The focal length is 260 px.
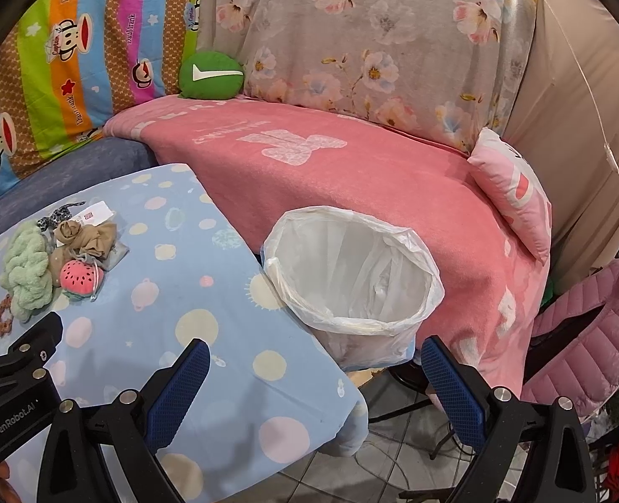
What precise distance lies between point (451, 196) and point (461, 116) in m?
0.508

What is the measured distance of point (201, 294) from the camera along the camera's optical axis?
0.980 ft

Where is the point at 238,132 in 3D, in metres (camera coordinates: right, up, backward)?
(-0.202, 0.337, -0.663)

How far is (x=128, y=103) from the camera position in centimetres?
83.9

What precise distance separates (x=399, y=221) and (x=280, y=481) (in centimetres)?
87.5

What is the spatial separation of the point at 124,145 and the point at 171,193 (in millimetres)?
537

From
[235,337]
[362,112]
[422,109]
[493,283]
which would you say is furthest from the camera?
[362,112]

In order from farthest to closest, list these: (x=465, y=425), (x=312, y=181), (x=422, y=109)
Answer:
(x=422, y=109), (x=312, y=181), (x=465, y=425)

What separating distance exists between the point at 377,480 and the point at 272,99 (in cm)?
172.6

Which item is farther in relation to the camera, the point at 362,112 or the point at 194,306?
the point at 362,112

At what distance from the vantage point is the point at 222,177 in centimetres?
58.1

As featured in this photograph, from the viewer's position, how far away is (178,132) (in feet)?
2.152

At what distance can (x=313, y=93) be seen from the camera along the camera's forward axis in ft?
3.375

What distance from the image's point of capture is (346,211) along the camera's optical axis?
0.446 meters

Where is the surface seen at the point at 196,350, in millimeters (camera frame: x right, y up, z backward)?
(-47, -40, -95)

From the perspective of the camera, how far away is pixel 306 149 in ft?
2.009

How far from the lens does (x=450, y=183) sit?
1.967 feet

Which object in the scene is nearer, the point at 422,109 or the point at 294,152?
the point at 294,152

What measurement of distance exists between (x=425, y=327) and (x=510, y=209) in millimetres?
435

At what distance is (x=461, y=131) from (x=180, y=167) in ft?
3.169

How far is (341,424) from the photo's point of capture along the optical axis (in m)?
0.212

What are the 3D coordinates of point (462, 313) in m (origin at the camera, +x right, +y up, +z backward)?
(0.271, -0.107, -0.397)
